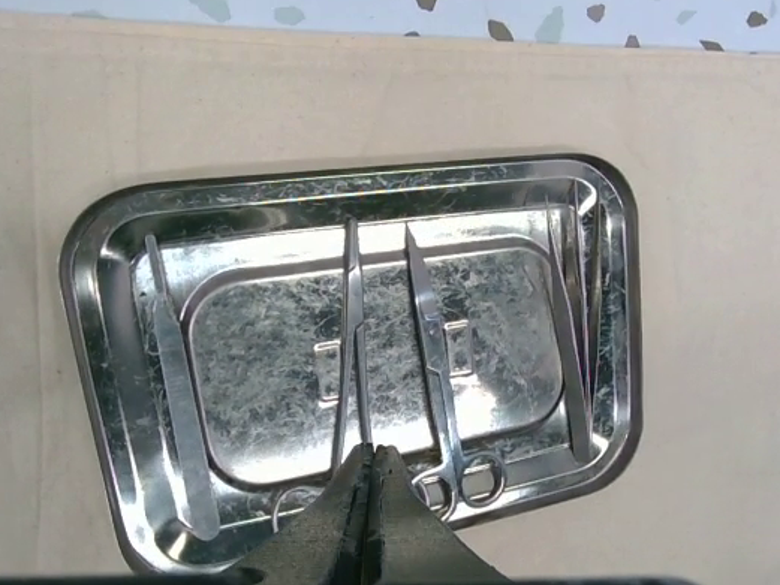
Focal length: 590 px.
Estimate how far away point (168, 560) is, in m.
0.239
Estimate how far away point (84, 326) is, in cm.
21.5
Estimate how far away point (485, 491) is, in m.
0.284
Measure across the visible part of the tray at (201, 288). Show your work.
Real size ≈ 25.0 cm
Edges: (84, 385), (638, 345)
Apparent size = √((638 − 84)² + (385 − 345)²) = 555 px
